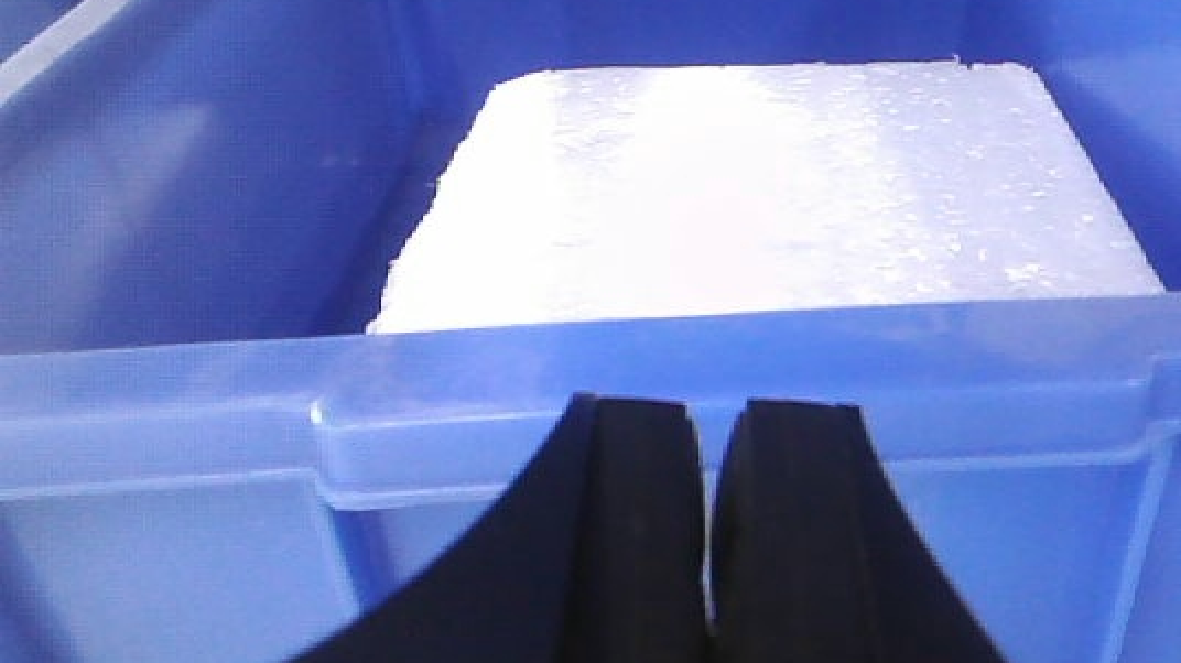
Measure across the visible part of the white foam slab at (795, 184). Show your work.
Physical size ≈ 24.7 cm
Endpoints: (430, 204), (1095, 169)
Size in the image = √((1095 − 430)² + (204 − 169)²) = 666 px
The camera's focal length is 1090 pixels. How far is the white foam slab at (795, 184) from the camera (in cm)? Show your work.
Distance = focal length × physical size ÷ size in the image = 1090 × 24.7 ÷ 666 = 40.4 cm
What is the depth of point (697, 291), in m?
0.347
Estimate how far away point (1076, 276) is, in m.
0.346
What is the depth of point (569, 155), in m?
0.441
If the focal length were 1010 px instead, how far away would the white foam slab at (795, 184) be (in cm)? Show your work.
Distance = focal length × physical size ÷ size in the image = 1010 × 24.7 ÷ 666 = 37.5 cm
